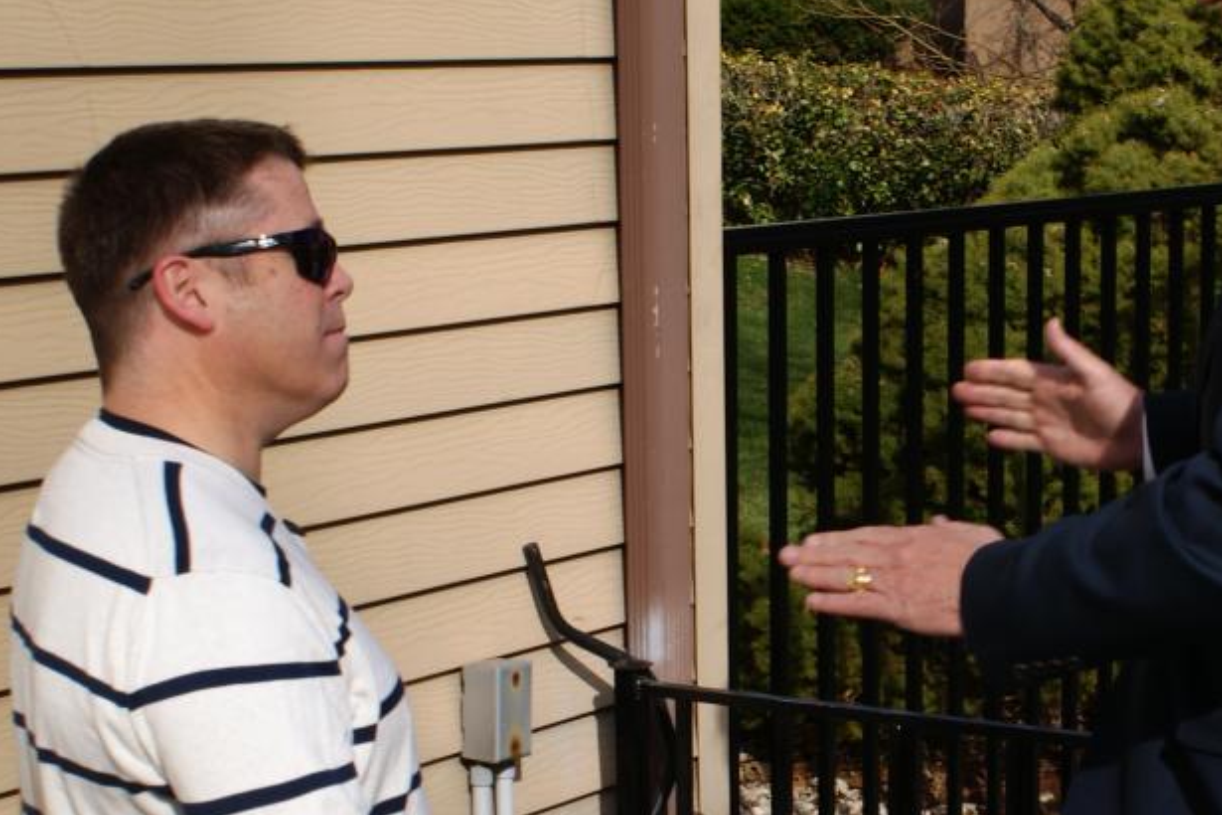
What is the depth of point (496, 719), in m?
4.047
